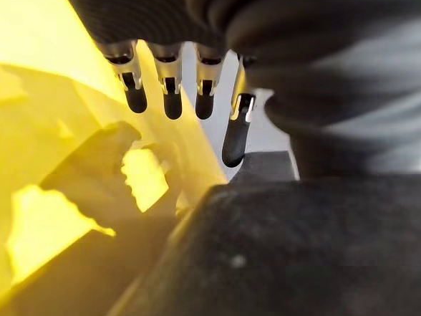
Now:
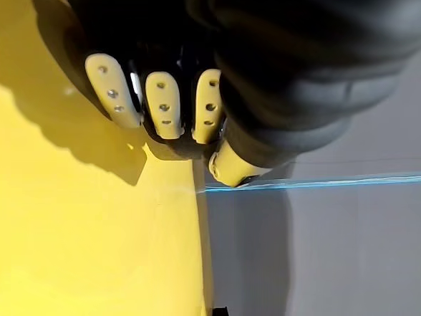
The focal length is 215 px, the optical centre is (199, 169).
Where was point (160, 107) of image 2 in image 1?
moved
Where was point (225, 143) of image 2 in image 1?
moved
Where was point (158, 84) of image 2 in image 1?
moved
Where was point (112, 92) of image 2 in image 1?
moved
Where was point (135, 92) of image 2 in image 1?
moved
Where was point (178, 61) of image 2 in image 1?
moved
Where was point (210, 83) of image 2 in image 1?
moved
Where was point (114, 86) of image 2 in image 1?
moved
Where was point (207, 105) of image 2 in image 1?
moved
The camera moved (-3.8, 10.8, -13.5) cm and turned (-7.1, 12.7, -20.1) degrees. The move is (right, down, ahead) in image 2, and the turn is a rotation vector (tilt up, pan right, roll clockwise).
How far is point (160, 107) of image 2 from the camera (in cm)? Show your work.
Same point in image 1: it moved, so can't triangulate
Estimated depth ≈ 8.7 cm
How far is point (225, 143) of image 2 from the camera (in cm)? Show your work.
Same point in image 1: it moved, so can't triangulate
Estimated depth ≈ 8.7 cm
